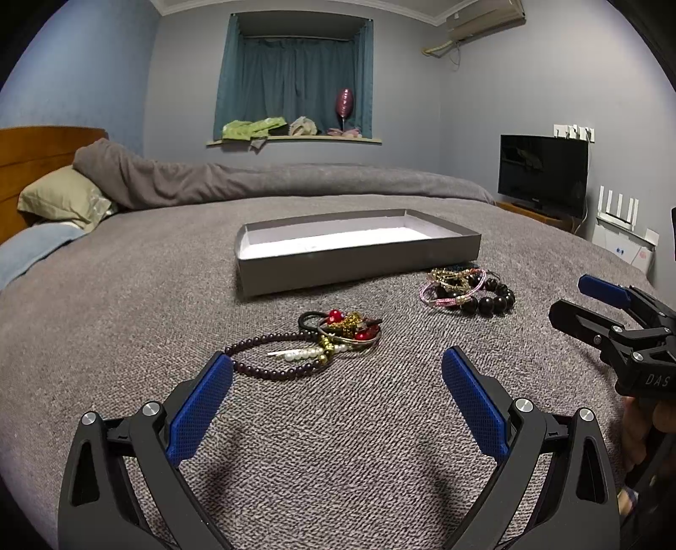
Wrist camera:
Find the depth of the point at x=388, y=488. 9.3 cm
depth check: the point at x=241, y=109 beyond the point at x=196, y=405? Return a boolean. true
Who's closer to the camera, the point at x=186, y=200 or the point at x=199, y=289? the point at x=199, y=289
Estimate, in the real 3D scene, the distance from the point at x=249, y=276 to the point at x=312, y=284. 6.0 cm
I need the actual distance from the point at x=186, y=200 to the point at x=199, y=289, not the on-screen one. 75.0 cm
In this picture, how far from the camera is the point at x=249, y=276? 22.6 cm
